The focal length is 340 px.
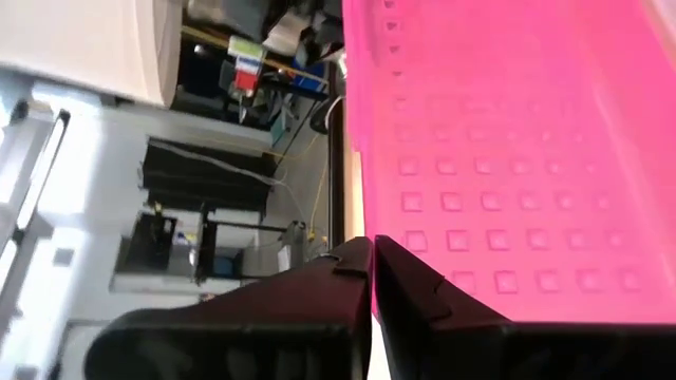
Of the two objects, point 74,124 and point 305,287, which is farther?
point 74,124

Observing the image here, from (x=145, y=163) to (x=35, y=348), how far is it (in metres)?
2.281

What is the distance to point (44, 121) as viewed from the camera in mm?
3802

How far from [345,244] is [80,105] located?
18.053ft

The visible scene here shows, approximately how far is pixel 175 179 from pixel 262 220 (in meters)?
1.281

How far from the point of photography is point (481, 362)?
1.73 inches

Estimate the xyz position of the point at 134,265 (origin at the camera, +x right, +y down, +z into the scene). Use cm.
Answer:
(-185.8, 64.6, 305.5)

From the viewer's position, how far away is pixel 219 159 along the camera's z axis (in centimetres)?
493.5

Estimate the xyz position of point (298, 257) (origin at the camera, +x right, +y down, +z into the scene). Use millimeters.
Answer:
(-457, 681, 3682)

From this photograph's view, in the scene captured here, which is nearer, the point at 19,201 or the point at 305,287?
the point at 305,287

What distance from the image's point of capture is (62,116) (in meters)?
4.104

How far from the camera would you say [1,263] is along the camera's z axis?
3.289 metres

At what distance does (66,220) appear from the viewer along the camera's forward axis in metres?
3.901

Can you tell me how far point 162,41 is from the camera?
0.339 m

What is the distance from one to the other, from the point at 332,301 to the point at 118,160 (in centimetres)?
517.1

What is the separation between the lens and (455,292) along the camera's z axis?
6.9cm

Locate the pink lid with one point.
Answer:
[465, 185]

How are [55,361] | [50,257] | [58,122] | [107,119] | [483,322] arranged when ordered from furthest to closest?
[107,119], [58,122], [50,257], [55,361], [483,322]
